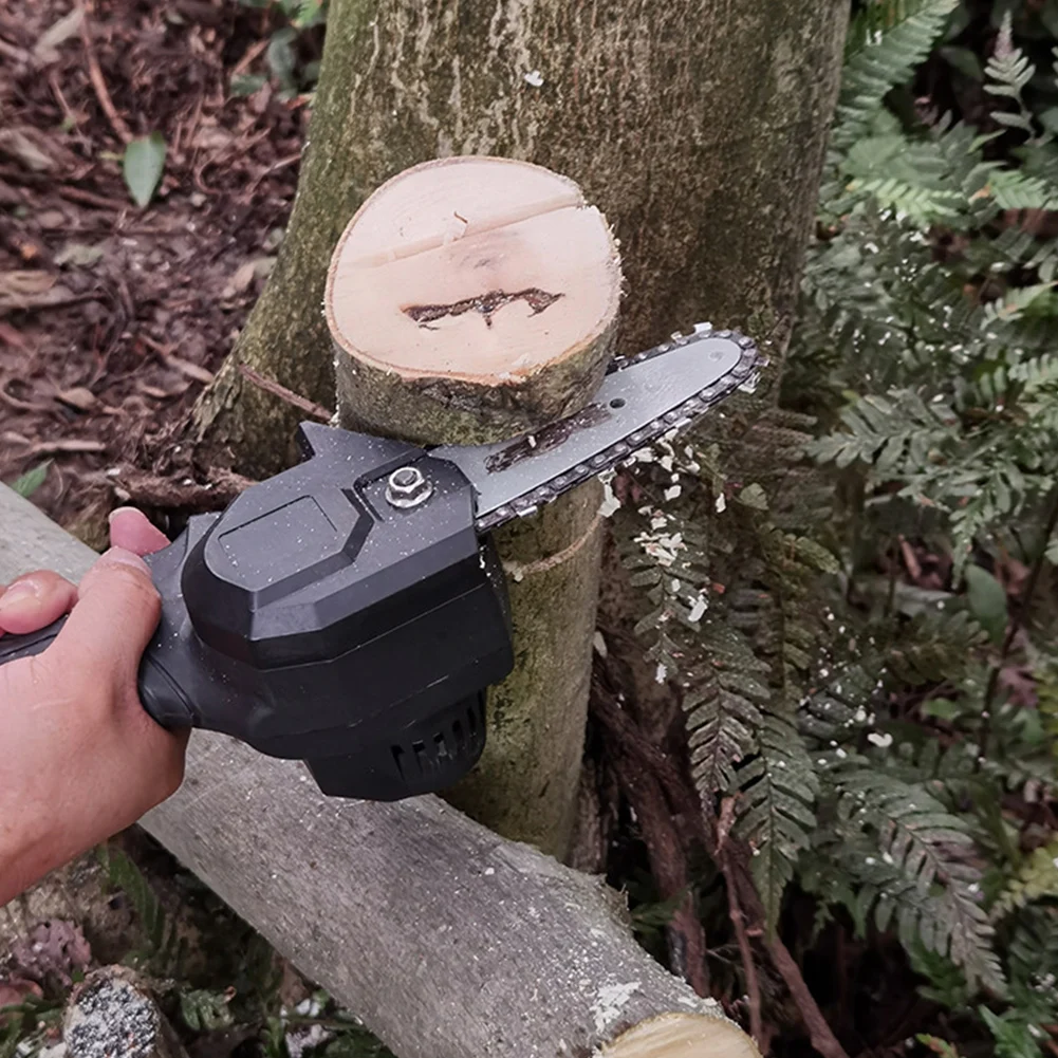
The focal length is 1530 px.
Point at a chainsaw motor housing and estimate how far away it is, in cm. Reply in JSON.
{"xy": [336, 620], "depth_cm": 60.2}
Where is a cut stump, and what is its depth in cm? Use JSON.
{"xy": [494, 367], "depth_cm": 60.7}
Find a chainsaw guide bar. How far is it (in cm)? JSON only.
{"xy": [608, 422], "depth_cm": 62.9}
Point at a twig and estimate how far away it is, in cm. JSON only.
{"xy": [654, 836], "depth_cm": 89.5}
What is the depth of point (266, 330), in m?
0.910
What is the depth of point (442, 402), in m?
0.614
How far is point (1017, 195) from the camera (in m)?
1.012
